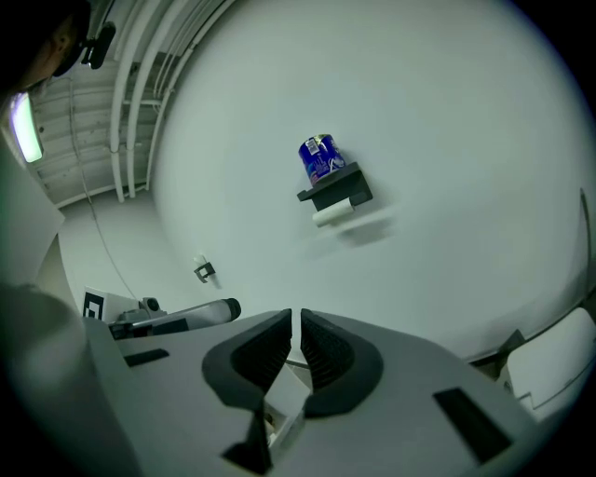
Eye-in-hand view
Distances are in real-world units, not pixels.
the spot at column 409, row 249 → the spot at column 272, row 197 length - 495 millimeters
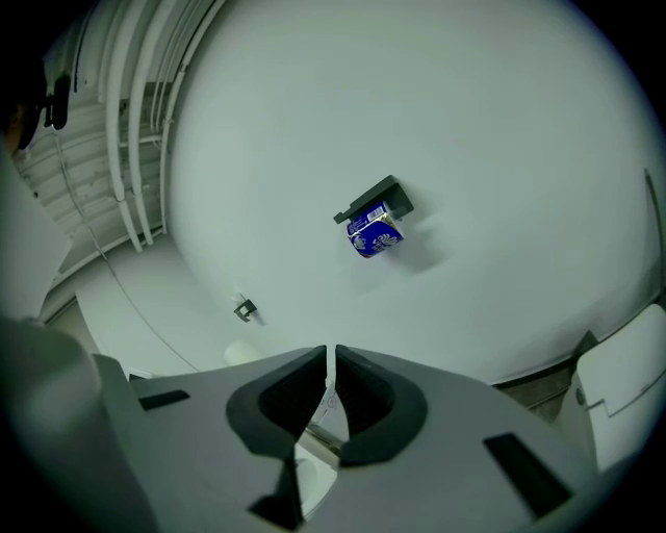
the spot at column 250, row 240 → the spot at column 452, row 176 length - 850 millimeters
